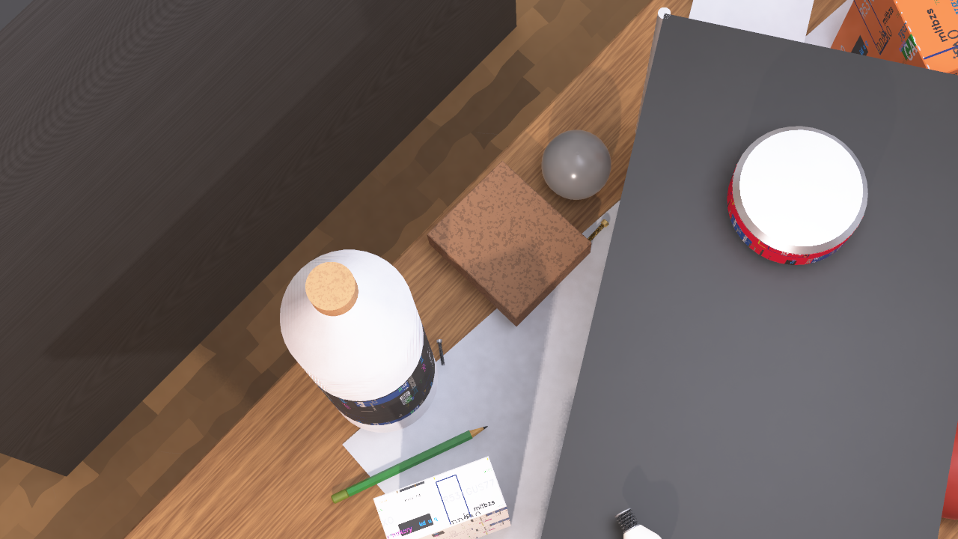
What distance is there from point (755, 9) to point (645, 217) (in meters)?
0.362

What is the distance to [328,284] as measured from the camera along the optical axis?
0.868 meters

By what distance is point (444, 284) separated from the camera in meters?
1.188

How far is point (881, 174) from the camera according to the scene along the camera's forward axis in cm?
95.0

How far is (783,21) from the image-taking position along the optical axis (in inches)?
48.38

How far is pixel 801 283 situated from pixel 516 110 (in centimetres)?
107.8

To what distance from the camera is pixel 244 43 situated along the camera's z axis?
4.570 feet

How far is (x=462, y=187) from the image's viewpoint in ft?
6.405

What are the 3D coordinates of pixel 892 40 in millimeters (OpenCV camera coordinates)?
(309, -171, 1085)

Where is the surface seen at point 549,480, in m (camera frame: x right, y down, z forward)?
(0.056, 0.166, 1.143)

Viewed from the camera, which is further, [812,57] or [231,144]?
[231,144]

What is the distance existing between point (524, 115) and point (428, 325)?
841 mm

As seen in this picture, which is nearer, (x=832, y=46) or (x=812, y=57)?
(x=812, y=57)

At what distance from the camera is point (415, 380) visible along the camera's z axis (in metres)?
1.039

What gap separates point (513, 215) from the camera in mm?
1165

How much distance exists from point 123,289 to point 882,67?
917 millimetres
